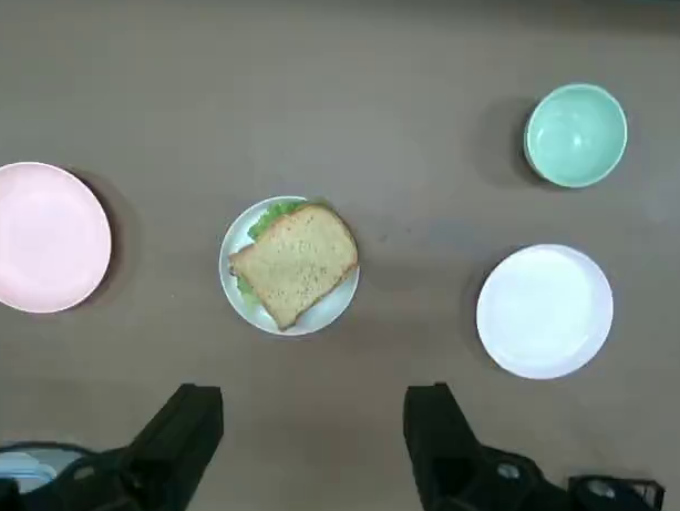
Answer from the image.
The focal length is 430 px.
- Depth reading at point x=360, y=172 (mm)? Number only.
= 569
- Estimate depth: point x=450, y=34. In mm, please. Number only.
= 545
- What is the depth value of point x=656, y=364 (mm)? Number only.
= 593
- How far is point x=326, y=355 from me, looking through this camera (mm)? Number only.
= 599
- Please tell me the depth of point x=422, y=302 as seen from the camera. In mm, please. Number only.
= 588
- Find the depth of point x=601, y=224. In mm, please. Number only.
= 570
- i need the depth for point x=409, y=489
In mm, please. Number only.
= 621
